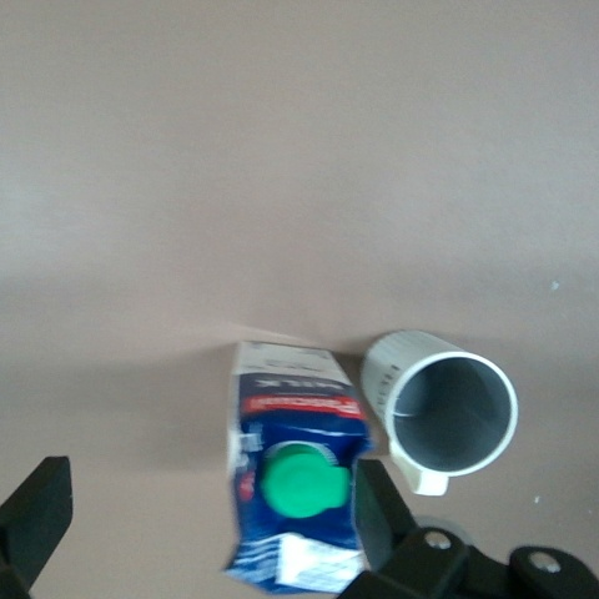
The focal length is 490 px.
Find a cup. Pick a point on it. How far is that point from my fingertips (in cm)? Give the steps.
Where the fingertips would meet: pixel (213, 487), depth ≈ 16.4 cm
Cup: pixel (443, 402), depth ≈ 38.5 cm
Forward = object depth − fingertip depth = 38.5 − 16.4 = 22.1 cm
Right of the fingertips ≈ 17.0 cm
Down from the fingertips ≈ 1.6 cm
Total distance = √(forward² + right² + down²) = √(22.1² + 17.0² + 1.6²) = 27.9 cm
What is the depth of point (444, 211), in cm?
38.3
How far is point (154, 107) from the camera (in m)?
0.381
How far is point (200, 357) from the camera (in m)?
0.404
